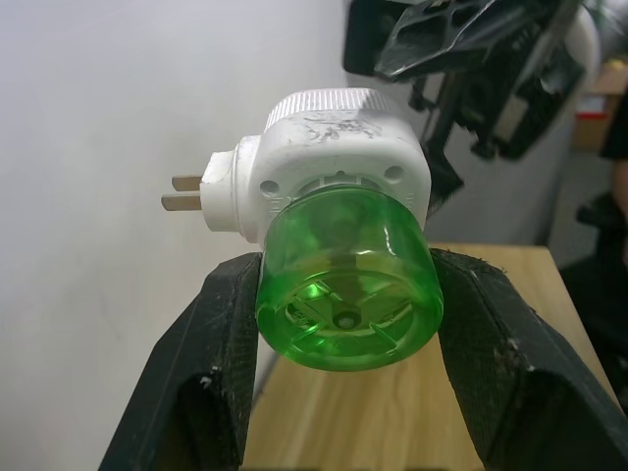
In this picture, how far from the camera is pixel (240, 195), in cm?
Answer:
Approximately 10.8 centimeters.
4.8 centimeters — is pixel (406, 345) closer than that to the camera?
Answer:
No.
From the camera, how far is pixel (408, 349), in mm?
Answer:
Approximately 90 millimeters.
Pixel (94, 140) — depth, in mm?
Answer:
Approximately 191 millimeters.
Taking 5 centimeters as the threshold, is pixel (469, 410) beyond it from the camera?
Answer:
Yes.
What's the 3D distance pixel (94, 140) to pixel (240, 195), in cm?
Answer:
Approximately 12.7 centimeters.
